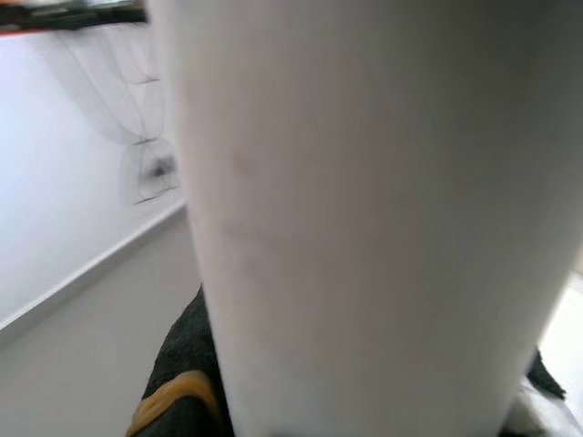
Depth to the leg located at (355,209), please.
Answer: 1.6 inches
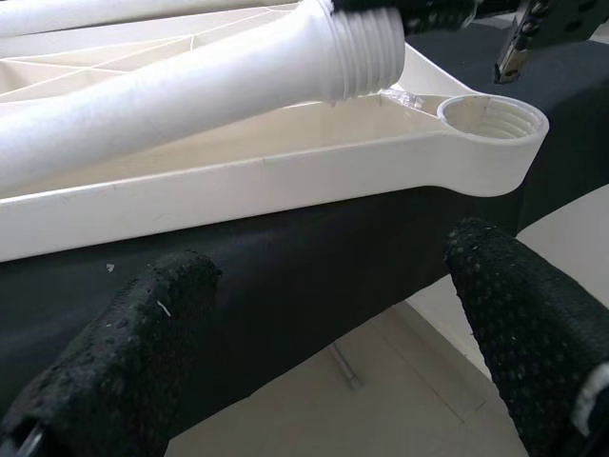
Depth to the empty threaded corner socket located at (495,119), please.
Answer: 9.3 inches
